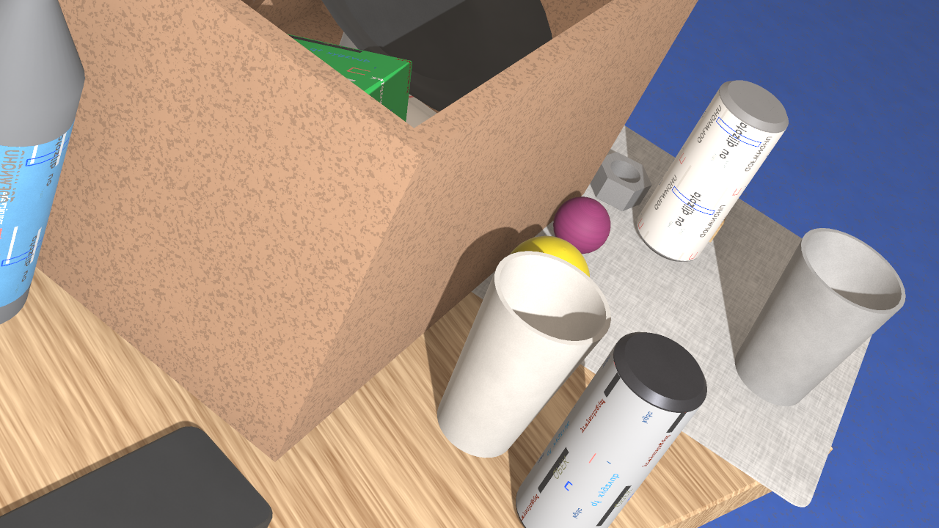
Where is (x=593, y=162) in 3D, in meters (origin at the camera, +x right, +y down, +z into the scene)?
(0.088, -0.072, 0.979)

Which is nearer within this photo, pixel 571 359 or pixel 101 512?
pixel 101 512

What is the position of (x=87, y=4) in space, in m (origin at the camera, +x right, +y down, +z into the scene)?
(-0.183, -0.125, 0.665)

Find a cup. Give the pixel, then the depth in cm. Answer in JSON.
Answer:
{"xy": [519, 354], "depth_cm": 73.6}

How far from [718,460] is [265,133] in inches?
15.40

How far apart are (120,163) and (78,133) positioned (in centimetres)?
2.8

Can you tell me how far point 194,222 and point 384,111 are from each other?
13.3cm

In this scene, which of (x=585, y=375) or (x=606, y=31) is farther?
(x=585, y=375)

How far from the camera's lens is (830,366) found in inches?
35.83

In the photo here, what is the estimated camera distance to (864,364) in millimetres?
2175

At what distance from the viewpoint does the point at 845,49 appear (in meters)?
2.98

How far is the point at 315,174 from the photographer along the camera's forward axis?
63.8 centimetres

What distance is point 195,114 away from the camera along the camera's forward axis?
66.0 cm

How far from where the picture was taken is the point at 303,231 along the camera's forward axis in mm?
657

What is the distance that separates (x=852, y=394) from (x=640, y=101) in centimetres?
67.7

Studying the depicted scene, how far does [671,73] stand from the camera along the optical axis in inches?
102.60

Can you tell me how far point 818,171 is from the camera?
8.391 feet

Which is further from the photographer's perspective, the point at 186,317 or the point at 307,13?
the point at 307,13
